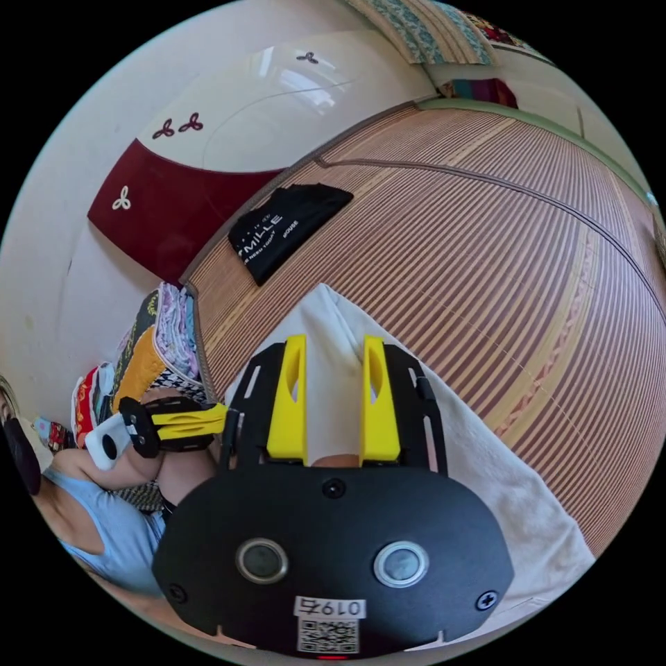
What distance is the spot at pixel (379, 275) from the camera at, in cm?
about 34 cm
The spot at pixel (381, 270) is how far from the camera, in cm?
about 34 cm
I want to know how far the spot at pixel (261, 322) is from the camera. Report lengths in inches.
about 18 in
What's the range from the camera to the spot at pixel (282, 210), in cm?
about 64 cm
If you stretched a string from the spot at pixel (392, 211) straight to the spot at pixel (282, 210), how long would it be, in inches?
about 18 in
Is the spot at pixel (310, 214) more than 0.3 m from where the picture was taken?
yes
